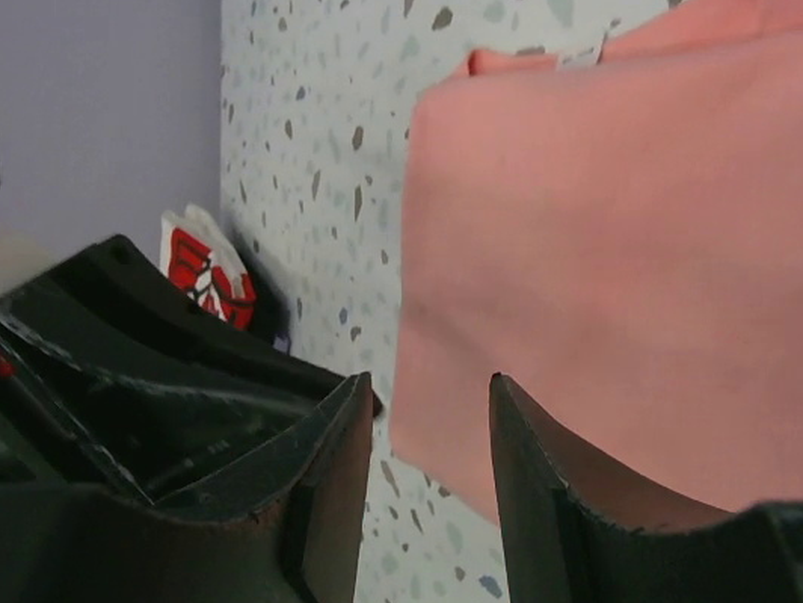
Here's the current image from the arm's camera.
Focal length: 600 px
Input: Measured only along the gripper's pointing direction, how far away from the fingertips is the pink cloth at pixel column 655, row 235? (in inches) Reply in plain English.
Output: Along the tool axis, the pink cloth at pixel column 655, row 235 sits beyond the tool tip by 2.9 in.
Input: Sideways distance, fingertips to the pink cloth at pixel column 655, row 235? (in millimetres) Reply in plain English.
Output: The side-to-side move that centers the gripper on the pink cloth at pixel column 655, row 235 is 80 mm right.
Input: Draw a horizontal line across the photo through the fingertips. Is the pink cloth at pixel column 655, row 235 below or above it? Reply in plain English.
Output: In the photo, the pink cloth at pixel column 655, row 235 is above the fingertips.
